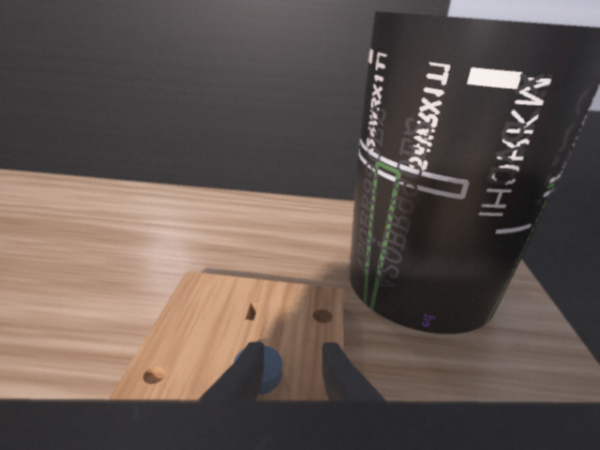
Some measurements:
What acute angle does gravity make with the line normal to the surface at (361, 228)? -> 87°
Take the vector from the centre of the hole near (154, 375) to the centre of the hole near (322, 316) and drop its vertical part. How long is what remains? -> 8 centimetres
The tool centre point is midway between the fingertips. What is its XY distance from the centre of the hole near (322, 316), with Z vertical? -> 5 centimetres
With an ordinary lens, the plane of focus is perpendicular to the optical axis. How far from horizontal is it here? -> 61°
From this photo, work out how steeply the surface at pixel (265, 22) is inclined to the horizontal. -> 90°
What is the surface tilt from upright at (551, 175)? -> 2°
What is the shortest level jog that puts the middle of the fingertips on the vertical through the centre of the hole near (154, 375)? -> 5 centimetres
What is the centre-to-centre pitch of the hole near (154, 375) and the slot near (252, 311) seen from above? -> 5 centimetres
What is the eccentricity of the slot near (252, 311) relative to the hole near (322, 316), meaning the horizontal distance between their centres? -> 3 centimetres
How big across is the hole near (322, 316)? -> 1 centimetre
